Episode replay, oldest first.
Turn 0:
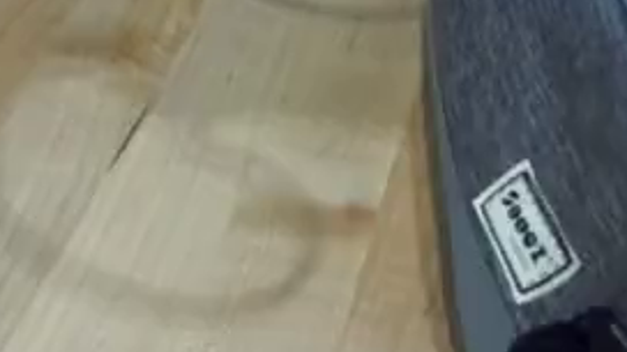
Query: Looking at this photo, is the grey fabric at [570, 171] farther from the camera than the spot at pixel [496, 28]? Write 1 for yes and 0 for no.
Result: 0
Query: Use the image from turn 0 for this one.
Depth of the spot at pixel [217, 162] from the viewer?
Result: approximately 296 millimetres
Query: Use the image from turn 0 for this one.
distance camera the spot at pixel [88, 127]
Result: approximately 307 millimetres
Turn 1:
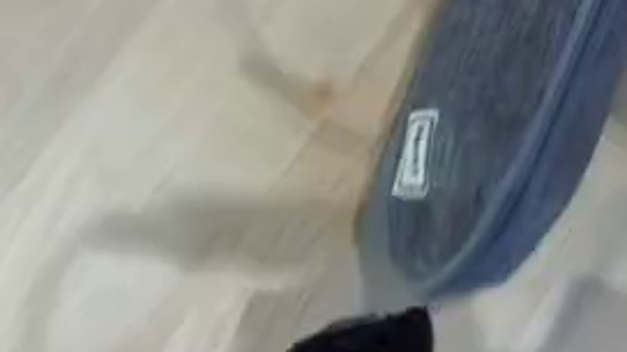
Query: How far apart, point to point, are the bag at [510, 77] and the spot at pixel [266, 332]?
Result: approximately 160 millimetres
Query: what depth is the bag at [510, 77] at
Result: approximately 331 millimetres
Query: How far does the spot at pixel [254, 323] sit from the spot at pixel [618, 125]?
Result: approximately 203 millimetres
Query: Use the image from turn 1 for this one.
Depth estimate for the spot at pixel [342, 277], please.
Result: approximately 392 millimetres
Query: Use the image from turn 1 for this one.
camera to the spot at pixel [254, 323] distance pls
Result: approximately 387 millimetres
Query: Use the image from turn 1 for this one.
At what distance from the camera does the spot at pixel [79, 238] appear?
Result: approximately 390 millimetres
